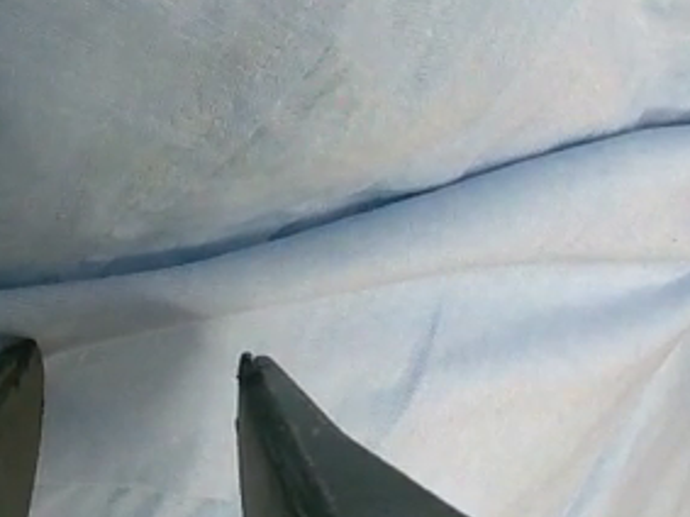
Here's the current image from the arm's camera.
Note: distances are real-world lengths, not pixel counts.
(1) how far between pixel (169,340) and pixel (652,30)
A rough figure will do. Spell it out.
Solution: One hundred twenty-nine millimetres
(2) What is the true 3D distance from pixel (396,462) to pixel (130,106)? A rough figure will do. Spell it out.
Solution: One hundred thirty-two millimetres
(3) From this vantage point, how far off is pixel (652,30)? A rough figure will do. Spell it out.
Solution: Two hundred twenty-two millimetres
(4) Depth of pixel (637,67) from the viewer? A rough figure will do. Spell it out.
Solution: Two hundred twenty-seven millimetres
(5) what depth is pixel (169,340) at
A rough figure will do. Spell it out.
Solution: One hundred sixty-five millimetres
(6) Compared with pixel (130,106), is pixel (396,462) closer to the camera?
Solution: No
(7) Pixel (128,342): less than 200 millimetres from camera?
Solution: Yes
